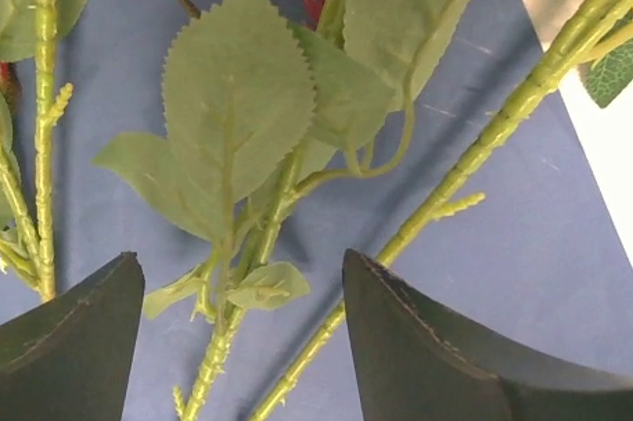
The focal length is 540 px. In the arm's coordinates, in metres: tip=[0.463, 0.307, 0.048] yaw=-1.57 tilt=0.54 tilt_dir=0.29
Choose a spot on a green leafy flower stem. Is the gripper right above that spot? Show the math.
Green leafy flower stem: at (610, 0)
Going straight down, the gripper lands at: (244, 254)
Offset right in the picture ≈ 0.083 m
Offset up in the picture ≈ 0.068 m
Picture right, in the arm's axes = (cos(yaw), sin(yaw)) = (cos(-1.57), sin(-1.57)) = (0.001, -1.000)
Picture up, in the arm's axes = (-sin(yaw), cos(yaw)) = (1.000, 0.001)
Move = offset right × picture right + offset up × picture up = 0.083 × (0.001, -1.000) + 0.068 × (1.000, 0.001) = (0.068, -0.083) m
Target = tip + move = (0.463, 0.307) + (0.068, -0.083) = (0.531, 0.224) m
Length of the move = √(0.068² + (-0.083)²) = 0.107 m
Lined up (within 0.02 m)? 0.107 ≥ 0.02, so no
